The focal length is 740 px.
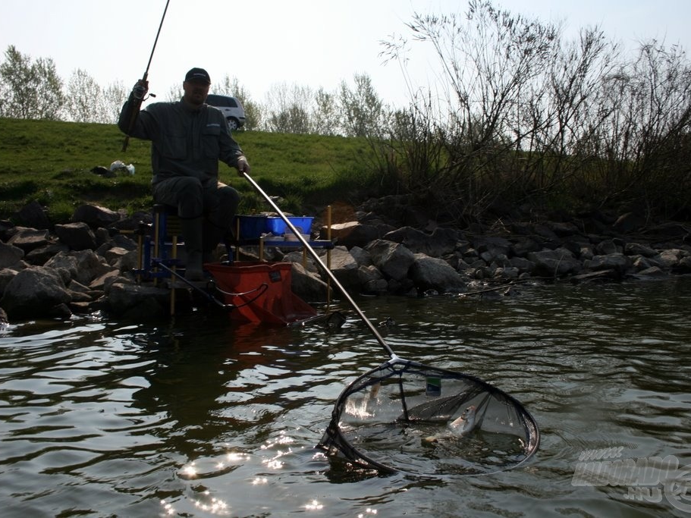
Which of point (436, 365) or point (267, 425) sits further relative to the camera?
point (436, 365)

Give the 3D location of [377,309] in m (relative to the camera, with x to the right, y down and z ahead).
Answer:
(0.37, 0.58, 8.63)

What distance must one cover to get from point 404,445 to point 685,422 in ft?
5.32

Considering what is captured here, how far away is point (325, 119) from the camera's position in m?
43.4

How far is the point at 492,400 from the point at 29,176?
42.3 ft

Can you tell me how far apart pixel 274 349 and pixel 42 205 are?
798 centimetres

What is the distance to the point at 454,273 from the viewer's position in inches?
412

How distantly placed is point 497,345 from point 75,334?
387cm

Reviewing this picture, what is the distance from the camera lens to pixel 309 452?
367cm

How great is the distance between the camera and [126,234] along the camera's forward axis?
37.0 feet

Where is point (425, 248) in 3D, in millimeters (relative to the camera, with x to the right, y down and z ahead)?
(1373, -182, 12611)

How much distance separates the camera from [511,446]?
142 inches

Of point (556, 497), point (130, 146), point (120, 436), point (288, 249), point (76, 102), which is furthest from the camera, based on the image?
point (76, 102)

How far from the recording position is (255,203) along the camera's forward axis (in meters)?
13.4

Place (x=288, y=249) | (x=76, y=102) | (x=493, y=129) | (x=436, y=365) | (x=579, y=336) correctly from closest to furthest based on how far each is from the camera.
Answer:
1. (x=436, y=365)
2. (x=579, y=336)
3. (x=288, y=249)
4. (x=493, y=129)
5. (x=76, y=102)

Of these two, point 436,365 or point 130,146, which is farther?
point 130,146

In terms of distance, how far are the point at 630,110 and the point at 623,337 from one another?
432 inches

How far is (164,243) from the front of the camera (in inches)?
312

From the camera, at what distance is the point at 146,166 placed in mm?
15891

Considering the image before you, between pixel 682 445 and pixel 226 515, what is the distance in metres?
2.28

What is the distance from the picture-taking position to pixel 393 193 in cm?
1507

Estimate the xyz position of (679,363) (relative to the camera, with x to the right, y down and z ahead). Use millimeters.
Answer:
(2495, 783, 5501)
